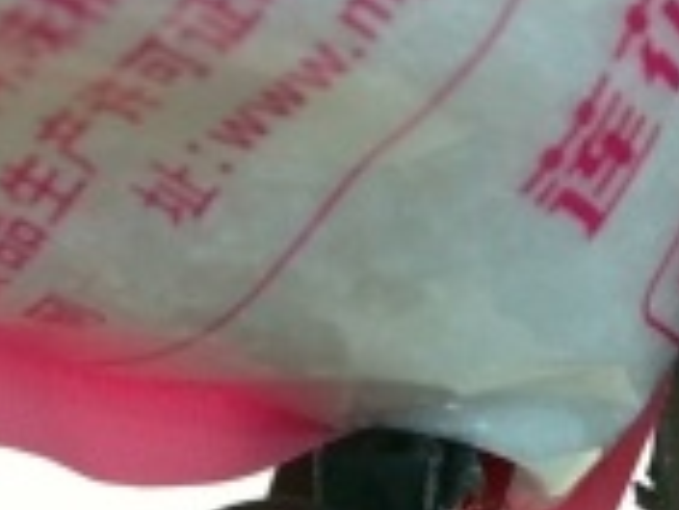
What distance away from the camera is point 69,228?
74 millimetres

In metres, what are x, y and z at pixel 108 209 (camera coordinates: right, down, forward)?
(-0.015, -0.003, 0.073)

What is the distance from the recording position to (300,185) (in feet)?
0.24

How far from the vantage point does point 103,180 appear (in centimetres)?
7.2

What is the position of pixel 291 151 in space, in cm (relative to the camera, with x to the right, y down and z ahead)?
(-0.3, -0.7, 7.2)

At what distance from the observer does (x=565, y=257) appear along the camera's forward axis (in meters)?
0.08

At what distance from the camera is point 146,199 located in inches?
2.88

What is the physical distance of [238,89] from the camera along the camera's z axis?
0.07 meters

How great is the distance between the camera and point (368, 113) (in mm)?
71

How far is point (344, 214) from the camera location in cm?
6.9

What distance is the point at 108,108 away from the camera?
0.07 metres
